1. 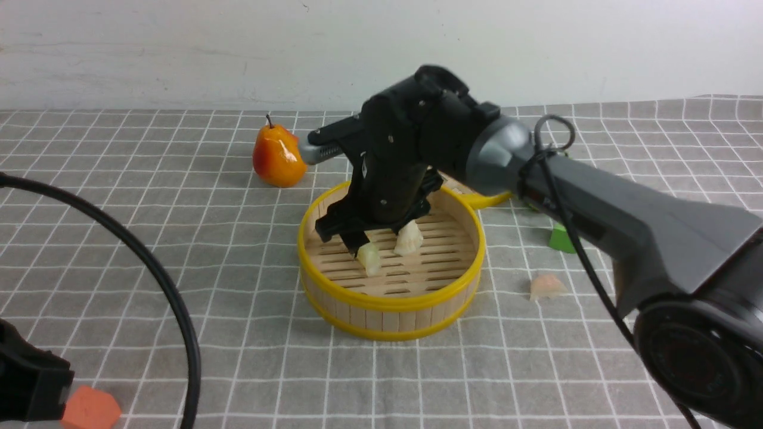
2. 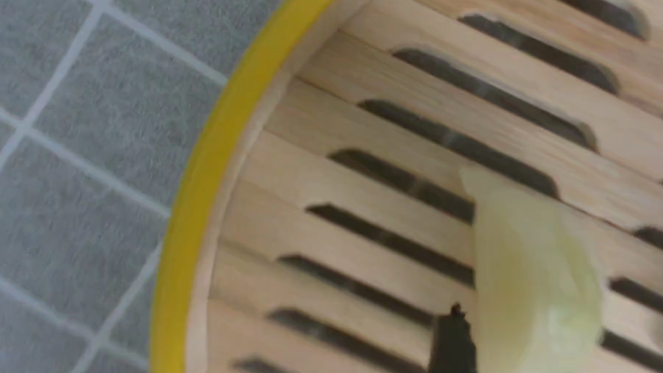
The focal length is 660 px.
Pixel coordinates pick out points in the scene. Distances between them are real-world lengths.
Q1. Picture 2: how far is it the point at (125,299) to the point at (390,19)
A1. About 0.103 m.

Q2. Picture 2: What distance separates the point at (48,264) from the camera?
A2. Somewhere near 0.184 m.

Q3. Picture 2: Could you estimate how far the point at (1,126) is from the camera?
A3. 0.183 m from the camera.

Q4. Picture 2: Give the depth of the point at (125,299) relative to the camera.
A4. 0.184 m or so.

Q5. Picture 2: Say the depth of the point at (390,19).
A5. Close to 0.154 m.

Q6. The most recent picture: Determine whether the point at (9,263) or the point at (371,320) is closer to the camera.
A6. Looks like the point at (371,320).

